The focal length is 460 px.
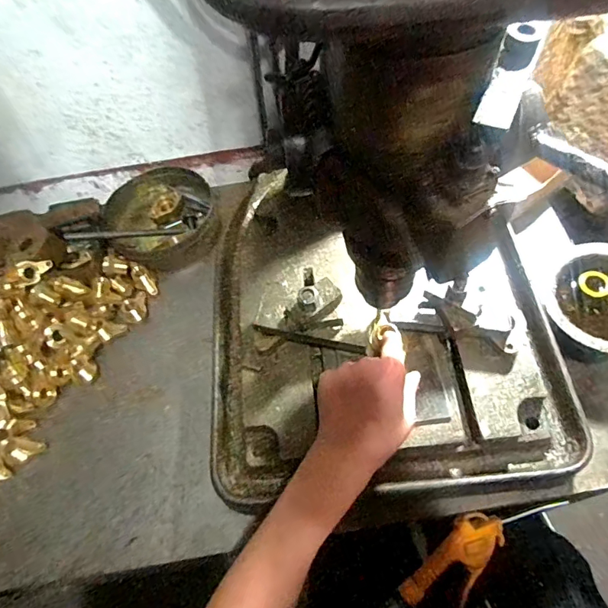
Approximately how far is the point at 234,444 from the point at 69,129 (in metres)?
1.087

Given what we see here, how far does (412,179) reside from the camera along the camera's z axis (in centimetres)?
24.6

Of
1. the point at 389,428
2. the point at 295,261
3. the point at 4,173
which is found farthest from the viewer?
the point at 4,173

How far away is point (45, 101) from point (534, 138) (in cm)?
122.2

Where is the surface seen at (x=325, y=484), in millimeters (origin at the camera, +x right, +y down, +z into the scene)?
(17, 140, 357)

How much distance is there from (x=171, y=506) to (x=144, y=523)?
32 mm

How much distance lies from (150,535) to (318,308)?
11.89 inches

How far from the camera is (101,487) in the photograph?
0.525 m

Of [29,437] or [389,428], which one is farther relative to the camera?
[29,437]

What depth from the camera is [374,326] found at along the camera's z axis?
0.474m

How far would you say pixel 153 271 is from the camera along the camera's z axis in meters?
0.629

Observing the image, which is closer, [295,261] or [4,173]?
[295,261]

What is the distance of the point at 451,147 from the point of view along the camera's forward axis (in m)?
0.229

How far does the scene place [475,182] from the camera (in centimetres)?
23.5

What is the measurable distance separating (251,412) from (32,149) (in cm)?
118.6

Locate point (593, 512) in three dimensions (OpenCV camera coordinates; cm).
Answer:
(62.6, 45.1, 100.1)

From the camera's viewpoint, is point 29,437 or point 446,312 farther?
point 29,437

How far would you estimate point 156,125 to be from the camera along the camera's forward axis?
1238 millimetres

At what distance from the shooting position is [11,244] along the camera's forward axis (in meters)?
0.672

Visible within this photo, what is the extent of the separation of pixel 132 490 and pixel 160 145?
103.1 cm

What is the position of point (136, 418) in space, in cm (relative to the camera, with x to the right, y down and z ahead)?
(-20.2, 13.7, 55.6)

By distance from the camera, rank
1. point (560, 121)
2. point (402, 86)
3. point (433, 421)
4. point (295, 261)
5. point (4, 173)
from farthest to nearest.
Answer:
point (4, 173) → point (560, 121) → point (295, 261) → point (433, 421) → point (402, 86)

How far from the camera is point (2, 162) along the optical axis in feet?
4.266
